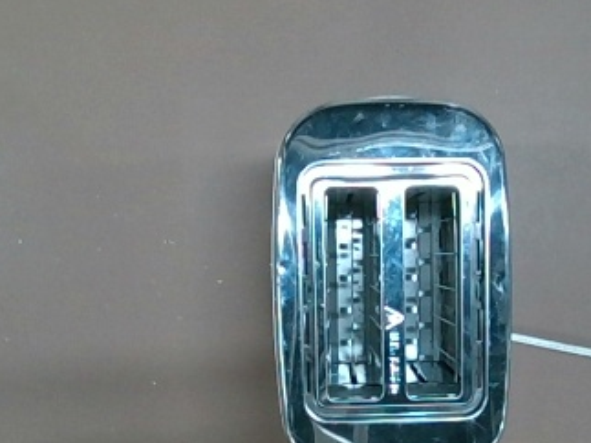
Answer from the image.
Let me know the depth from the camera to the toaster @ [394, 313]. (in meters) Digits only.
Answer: 0.458
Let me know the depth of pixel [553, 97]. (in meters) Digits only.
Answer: 0.636
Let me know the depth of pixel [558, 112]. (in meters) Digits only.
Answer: 0.635
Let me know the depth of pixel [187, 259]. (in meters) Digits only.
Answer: 0.643
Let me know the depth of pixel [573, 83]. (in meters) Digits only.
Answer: 0.635
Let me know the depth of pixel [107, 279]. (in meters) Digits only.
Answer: 0.646
